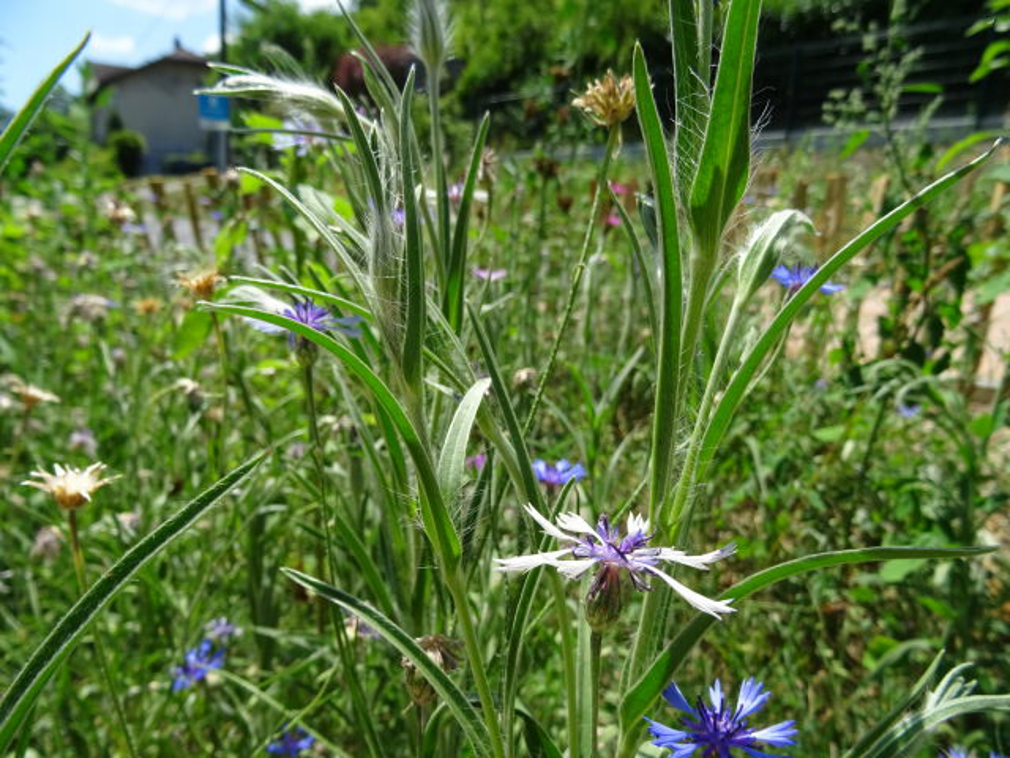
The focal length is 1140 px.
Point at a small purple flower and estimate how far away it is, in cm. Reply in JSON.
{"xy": [616, 556], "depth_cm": 20.9}
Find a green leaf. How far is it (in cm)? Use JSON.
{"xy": [744, 589], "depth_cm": 20.8}
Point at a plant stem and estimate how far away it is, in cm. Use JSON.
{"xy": [576, 273], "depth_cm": 29.7}
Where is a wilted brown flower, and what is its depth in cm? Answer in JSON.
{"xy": [70, 484], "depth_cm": 27.6}
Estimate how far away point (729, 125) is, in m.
0.20
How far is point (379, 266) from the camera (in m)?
0.20
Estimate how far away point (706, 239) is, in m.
0.21
